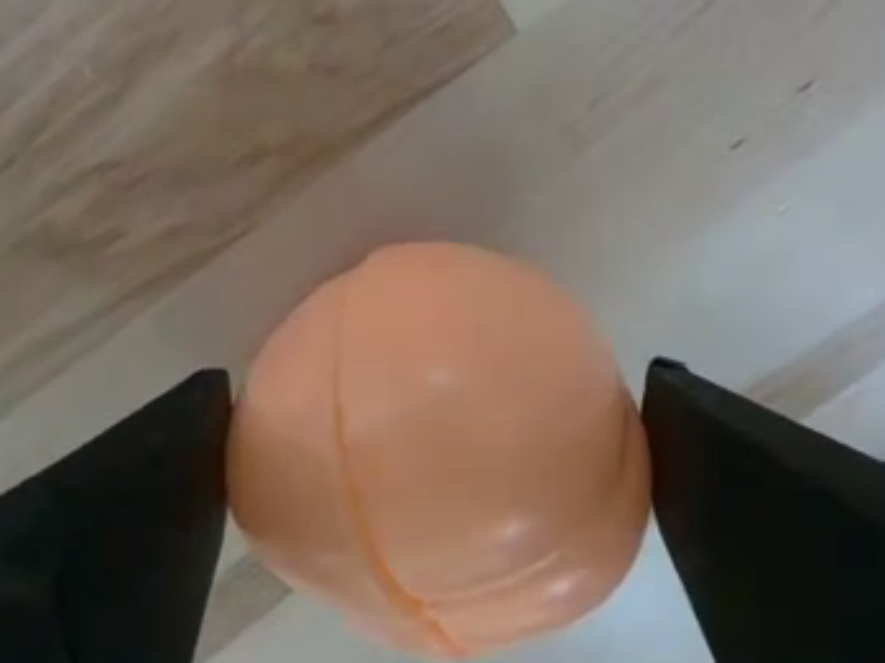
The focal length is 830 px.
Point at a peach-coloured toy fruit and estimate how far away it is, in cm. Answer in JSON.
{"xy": [439, 444], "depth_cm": 8.7}
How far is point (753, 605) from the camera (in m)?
0.08
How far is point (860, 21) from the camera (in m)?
0.12
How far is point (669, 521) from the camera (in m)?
0.10
